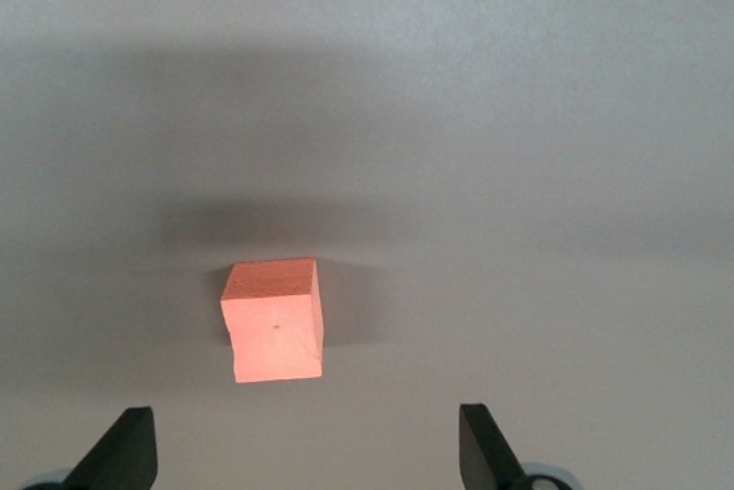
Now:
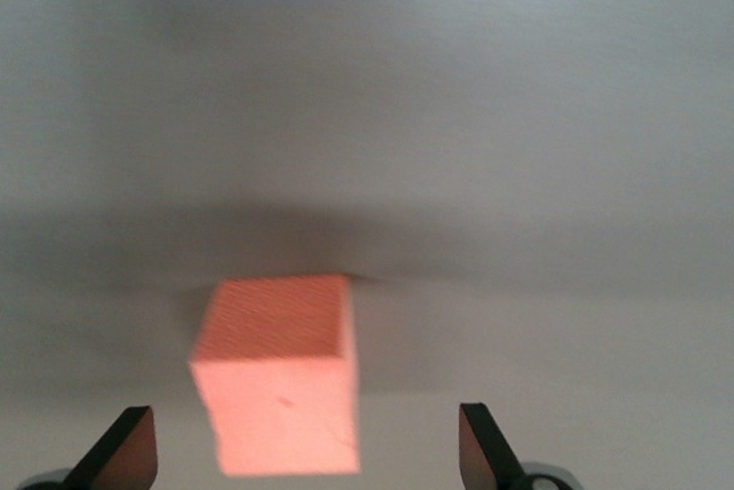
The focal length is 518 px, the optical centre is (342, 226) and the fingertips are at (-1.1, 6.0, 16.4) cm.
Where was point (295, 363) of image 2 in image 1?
[283, 299]
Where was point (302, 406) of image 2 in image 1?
[286, 329]
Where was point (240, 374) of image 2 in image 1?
[248, 307]
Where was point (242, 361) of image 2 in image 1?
[249, 298]
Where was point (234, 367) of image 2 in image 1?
[244, 302]
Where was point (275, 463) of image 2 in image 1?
[269, 372]
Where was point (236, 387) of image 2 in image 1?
[246, 316]
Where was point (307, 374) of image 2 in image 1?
[290, 307]
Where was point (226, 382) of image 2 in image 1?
[239, 312]
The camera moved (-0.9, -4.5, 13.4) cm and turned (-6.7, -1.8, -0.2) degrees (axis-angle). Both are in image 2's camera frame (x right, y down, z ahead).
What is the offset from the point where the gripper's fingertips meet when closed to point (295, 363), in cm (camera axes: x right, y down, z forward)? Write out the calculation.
In image 1: (283, 299)
Lens distortion: small
Corrected for the turn = (283, 299) rotated by (6.7, 1.8, 0.2) degrees = (300, 238)
Parallax in y = 238 - 363 = -125 px
Pixels from centre = 238 - 226 = 12 px
Depth = (focal length · move down - pixels from centre · move ahead) / parallax = (518 · (-4.5) - 12 · 13.4) / (-125) = (-2331 - 160.8) / (-125) = -2491.8 / (-125) = 19.9 cm
Right of the camera = (x - centre x) · depth / focal length = (295 - 342) · 19.9 / 518 = -1.8 cm
Down from the camera = (y - centre y) · depth / focal length = (363 - 226) · 19.9 / 518 = 5.3 cm
From the fingertips = (right, down, depth) - fingertips = (-1.8, 5.3, 19.9) - (-1.1, 6.0, 16.4) = (-0.7, -0.7, 3.5) cm
Is that point where the fingertips would close? no
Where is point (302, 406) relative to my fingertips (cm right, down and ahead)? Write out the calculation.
In image 1: (286, 329)
Lens distortion: small
Corrected for the turn = (286, 329) rotated by (6.7, 1.8, 0.2) degrees = (303, 267)
Parallax in y = 267 - 406 = -139 px
Pixels from centre = 267 - 226 = 41 px
Depth = (focal length · move down - pixels from centre · move ahead) / parallax = (518 · (-4.5) - 41 · 13.4) / (-139) = (-2331 - 549.4) / (-139) = -2880.4 / (-139) = 20.7 cm
Right of the camera = (x - centre x) · depth / focal length = (302 - 342) · 20.7 / 518 = -1.6 cm
Down from the camera = (y - centre y) · depth / focal length = (406 - 226) · 20.7 / 518 = 7.2 cm
From the fingertips = (right, down, depth) - fingertips = (-1.6, 7.2, 20.7) - (-1.1, 6.0, 16.4) = (-0.5, 1.2, 4.3) cm
Is that point where the fingertips would close? no
